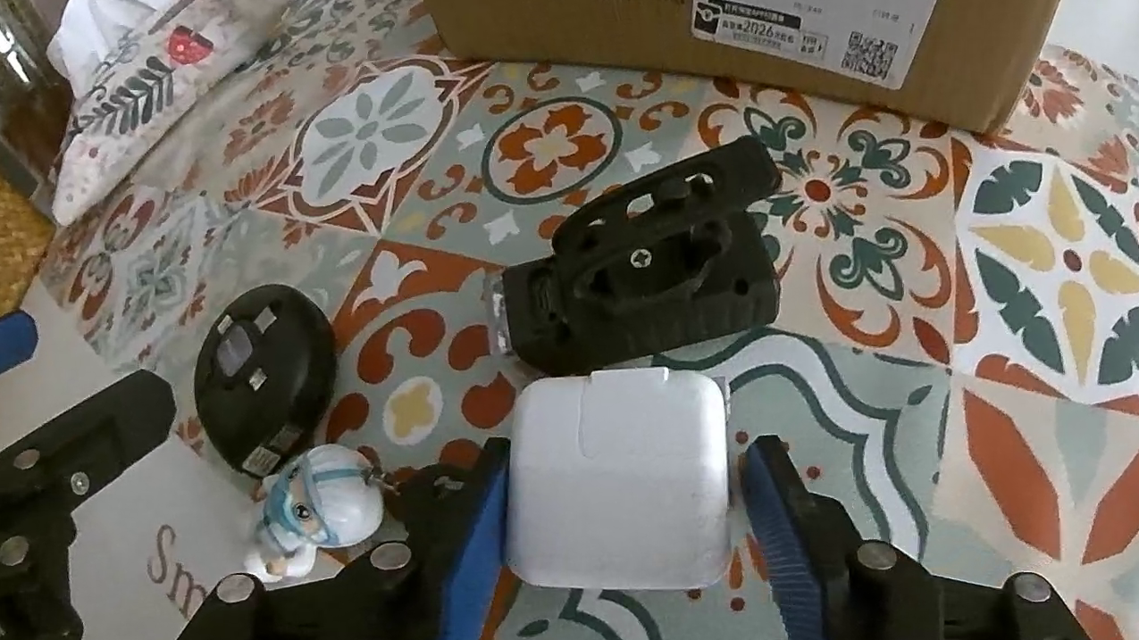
### If this photo were rotated 90 degrees counterclockwise, would the figurine be below or above the white charger? Return JSON.
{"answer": "below"}

### The white charger is not as close as the figurine to which side edge of the photo, left or right? Return JSON.
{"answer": "left"}

